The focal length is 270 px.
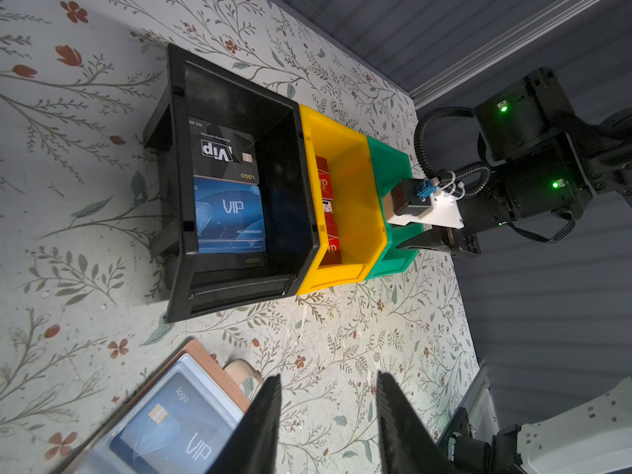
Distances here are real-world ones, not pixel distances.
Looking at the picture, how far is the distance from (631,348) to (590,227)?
240mm

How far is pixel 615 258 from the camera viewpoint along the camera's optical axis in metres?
0.52

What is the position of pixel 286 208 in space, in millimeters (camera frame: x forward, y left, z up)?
(272, 29, 27)

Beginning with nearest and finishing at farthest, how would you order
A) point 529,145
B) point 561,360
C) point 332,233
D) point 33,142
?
point 33,142
point 529,145
point 332,233
point 561,360

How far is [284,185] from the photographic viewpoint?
273 mm

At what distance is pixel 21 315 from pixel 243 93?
8.24 inches

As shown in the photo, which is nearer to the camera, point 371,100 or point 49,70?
point 49,70

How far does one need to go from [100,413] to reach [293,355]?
16.5cm

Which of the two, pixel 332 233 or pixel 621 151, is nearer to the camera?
pixel 621 151

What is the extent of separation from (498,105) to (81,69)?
0.36m

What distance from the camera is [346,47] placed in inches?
21.50

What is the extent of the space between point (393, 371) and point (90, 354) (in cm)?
37.9

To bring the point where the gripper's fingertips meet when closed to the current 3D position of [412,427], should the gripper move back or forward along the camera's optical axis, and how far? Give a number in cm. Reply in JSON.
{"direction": "back", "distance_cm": 2.7}

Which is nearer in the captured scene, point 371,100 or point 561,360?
point 371,100

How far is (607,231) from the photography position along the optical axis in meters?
0.52

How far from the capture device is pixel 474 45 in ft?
2.00

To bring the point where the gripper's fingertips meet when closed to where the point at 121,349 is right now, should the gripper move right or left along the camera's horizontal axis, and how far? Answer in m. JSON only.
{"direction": "left", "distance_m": 0.145}

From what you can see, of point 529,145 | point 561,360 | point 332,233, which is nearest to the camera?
point 529,145

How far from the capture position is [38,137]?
0.19m

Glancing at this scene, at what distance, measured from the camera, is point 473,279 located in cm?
69.7

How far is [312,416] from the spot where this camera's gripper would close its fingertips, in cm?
24.4

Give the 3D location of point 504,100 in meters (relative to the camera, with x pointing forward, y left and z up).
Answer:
(0.245, -0.180, 0.122)

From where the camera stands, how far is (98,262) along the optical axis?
20.0 cm

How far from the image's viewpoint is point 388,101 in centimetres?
61.1

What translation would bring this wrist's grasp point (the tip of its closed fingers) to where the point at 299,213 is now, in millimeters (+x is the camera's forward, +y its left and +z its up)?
(163, 20, 71)

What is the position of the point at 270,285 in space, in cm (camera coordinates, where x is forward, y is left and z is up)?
(25.2, 4.2, -4.3)

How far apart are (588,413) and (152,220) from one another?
1.802 feet
